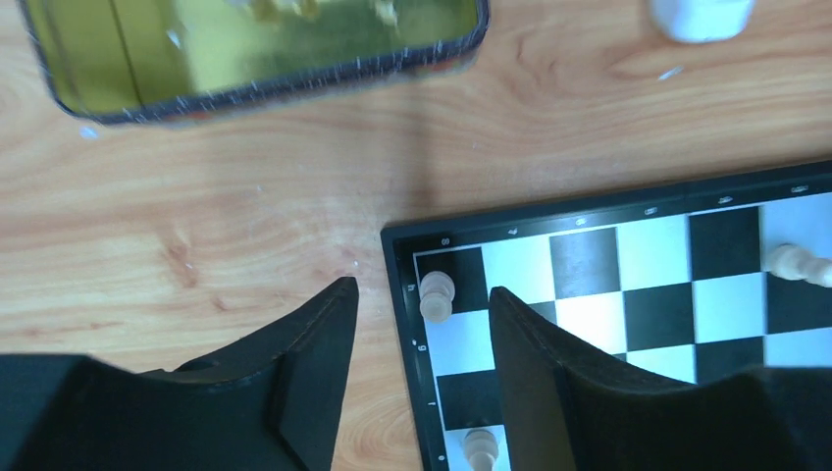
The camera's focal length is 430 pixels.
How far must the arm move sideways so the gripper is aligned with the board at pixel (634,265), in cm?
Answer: 9.9 centimetres to the right
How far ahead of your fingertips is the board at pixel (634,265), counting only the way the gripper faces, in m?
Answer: 0.038 metres
